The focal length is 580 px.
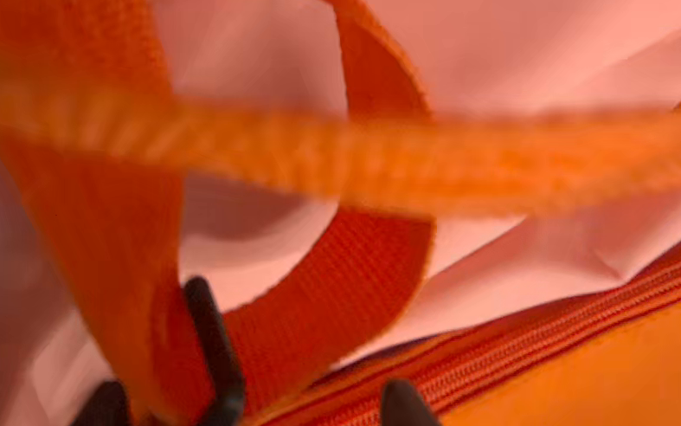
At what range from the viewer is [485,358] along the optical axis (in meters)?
0.171

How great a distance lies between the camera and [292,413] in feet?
0.521

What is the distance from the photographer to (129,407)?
0.316 ft

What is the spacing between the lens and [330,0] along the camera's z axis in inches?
3.38

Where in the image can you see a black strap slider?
(230,395)

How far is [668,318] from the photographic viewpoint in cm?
18.1

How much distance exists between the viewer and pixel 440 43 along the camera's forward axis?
10.2 cm

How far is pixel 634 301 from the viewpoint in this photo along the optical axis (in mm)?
176

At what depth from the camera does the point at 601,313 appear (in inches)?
6.90

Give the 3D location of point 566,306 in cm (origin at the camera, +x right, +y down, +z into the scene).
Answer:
(5.7, 2.1, 17.3)
